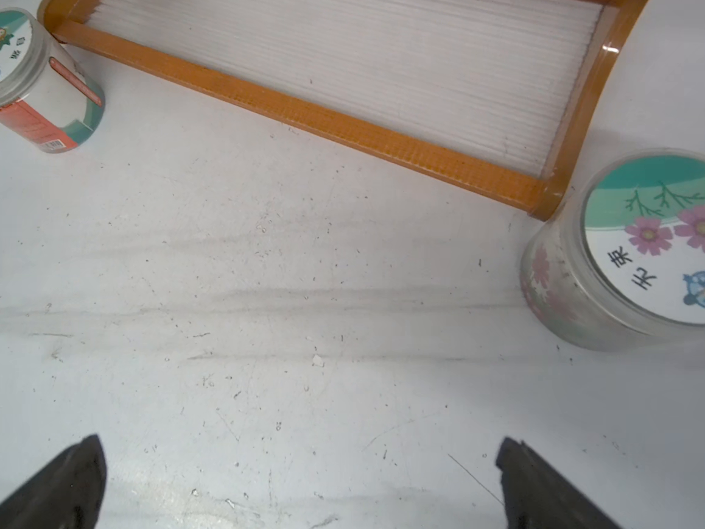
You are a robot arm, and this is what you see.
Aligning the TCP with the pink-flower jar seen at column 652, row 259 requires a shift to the right.
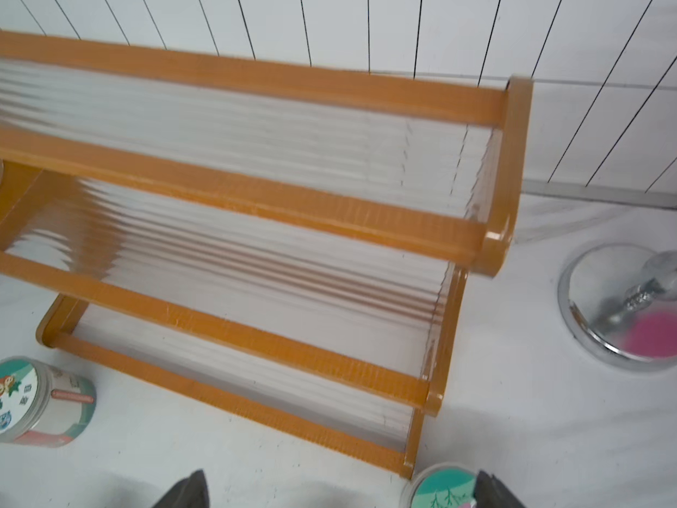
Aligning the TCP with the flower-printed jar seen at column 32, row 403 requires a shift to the left.
